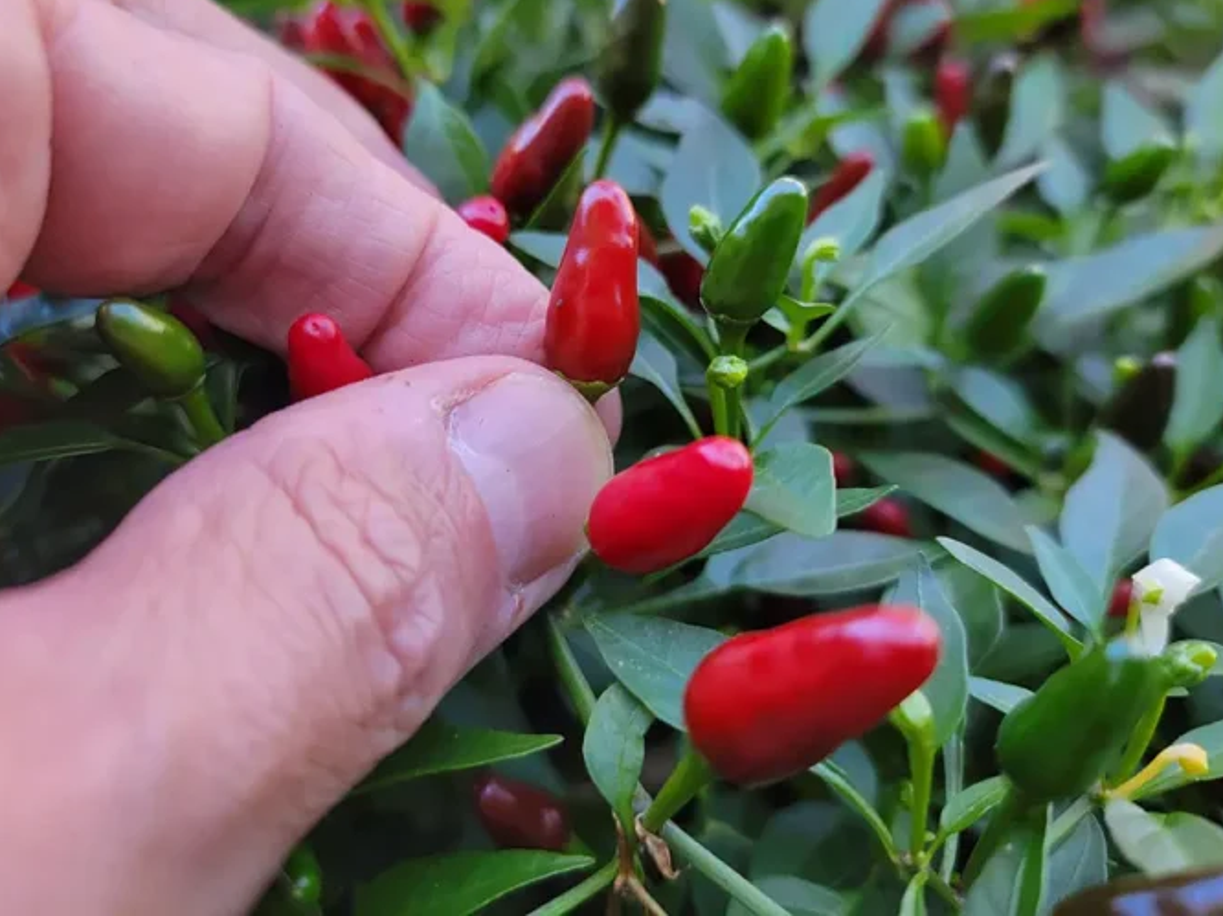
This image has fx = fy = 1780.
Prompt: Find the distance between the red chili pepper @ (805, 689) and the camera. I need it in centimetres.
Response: approximately 14.9 cm

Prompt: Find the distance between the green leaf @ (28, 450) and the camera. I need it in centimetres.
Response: approximately 18.1 cm

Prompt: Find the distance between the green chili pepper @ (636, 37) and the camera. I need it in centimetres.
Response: approximately 20.5 cm

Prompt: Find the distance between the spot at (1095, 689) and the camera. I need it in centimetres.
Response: approximately 14.7 cm

